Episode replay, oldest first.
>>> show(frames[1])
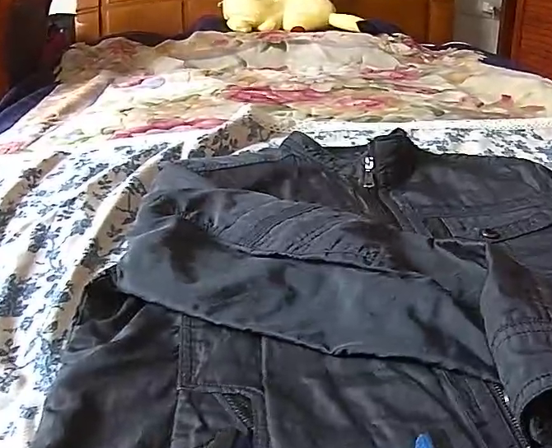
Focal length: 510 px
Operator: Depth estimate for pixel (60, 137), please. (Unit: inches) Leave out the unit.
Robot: 33.5
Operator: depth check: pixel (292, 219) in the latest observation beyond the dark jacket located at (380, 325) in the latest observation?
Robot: Yes.
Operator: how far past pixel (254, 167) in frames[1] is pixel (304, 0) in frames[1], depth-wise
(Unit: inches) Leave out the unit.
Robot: 42.6
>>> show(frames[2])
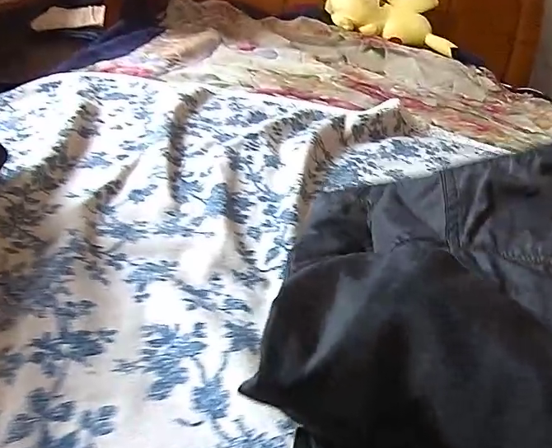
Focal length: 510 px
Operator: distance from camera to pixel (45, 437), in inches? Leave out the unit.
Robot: 6.8
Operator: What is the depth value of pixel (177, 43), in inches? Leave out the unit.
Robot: 45.1
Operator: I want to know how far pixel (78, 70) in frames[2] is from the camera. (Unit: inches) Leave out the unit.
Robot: 33.9
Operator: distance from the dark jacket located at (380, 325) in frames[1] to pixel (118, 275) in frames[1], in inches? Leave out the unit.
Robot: 7.7
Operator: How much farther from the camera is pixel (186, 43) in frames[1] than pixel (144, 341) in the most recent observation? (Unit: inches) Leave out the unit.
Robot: 50.6
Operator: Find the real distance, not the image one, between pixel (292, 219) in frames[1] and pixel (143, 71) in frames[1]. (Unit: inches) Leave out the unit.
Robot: 43.1
